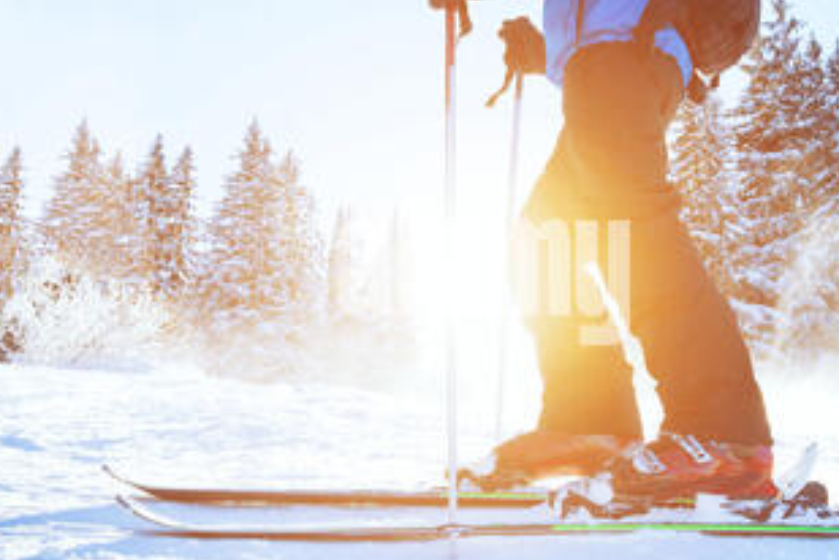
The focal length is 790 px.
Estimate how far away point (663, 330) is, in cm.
139.8
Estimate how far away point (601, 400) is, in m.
1.618
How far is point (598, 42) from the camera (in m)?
1.479
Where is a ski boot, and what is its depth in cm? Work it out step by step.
Location: (672, 479)
Endpoints: (555, 496), (772, 463)
Size in the image = √((772 - 555)² + (496 - 463)²) = 219 px
True size ≈ 36.5 cm
Depth = focal length × true size / size in the image = 790 × 36.5 / 219 = 131.7 cm
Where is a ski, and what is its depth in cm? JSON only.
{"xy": [438, 498], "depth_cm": 147.6}
